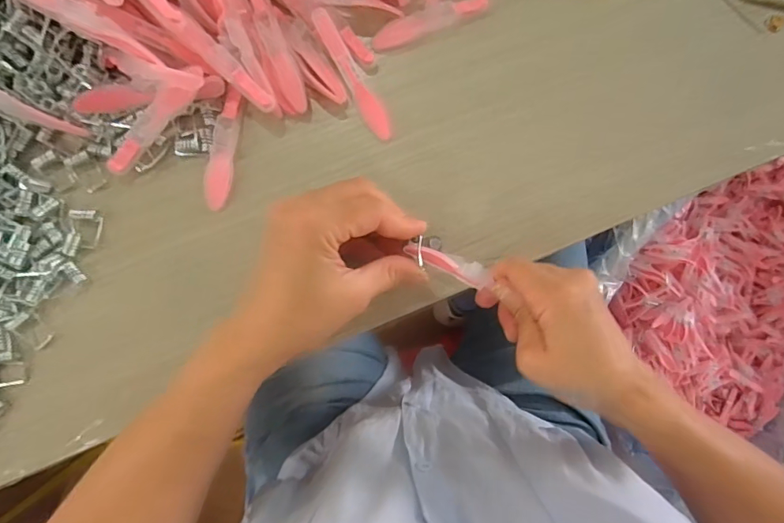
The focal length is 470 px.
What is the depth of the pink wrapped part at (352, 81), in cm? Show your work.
Endpoints: (313, 10), (388, 139)
Actual size ≈ 9.3 cm
Apparent size = sqrt((388 - 313)^2 + (139 - 10)^2) = 149 px
Depth = focal length * actual size / apparent size = 470 * 9.3 / 149 = 29.3 cm
